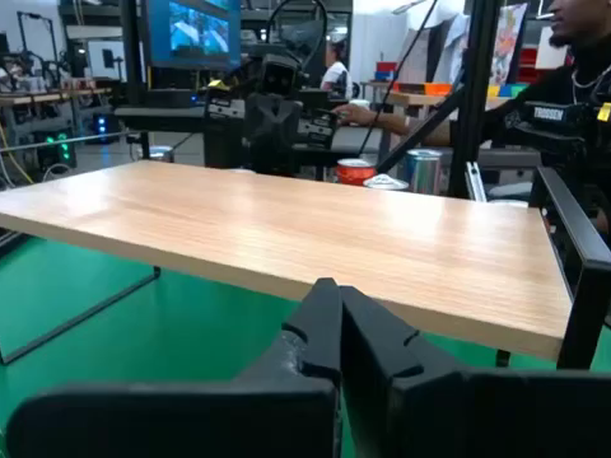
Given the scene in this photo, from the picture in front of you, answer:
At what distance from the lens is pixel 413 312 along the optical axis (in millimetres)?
187

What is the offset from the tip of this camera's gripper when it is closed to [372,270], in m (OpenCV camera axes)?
(0.028, 0.002, 0.108)

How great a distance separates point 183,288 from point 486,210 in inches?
14.64

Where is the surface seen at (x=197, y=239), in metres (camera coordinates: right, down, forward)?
(-0.066, 0.007, 0.251)

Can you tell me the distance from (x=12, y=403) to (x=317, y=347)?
387mm

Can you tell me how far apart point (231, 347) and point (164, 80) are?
1.303 m

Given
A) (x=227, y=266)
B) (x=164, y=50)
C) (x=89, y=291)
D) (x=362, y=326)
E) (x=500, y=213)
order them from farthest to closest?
(x=164, y=50), (x=89, y=291), (x=500, y=213), (x=227, y=266), (x=362, y=326)

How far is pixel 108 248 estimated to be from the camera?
0.832 feet

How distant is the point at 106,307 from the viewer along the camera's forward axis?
0.478 metres

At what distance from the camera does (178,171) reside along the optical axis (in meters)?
0.416

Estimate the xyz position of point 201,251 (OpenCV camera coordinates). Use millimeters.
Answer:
(-60, 13, 236)

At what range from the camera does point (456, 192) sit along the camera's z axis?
792mm

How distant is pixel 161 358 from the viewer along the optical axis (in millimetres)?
400

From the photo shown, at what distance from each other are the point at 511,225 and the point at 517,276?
0.081 m

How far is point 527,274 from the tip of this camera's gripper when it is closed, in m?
0.153

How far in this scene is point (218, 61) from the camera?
1.744m

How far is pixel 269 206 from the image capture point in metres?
0.314

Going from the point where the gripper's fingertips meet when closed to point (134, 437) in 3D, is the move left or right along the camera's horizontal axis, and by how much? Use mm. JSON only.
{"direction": "left", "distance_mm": 22}

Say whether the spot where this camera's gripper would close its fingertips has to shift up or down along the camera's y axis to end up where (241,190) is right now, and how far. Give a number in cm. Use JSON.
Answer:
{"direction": "up", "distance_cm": 5.3}

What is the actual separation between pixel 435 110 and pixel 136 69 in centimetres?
98.8

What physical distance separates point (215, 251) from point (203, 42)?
158.2 centimetres

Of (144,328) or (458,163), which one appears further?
(458,163)

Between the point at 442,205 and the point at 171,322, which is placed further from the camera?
the point at 171,322

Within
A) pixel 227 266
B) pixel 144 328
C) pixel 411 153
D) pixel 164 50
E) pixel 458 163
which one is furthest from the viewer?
pixel 164 50

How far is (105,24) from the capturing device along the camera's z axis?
13.477ft

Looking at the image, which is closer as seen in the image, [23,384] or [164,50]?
[23,384]

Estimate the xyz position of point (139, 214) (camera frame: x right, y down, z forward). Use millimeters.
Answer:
(-118, -10, 289)
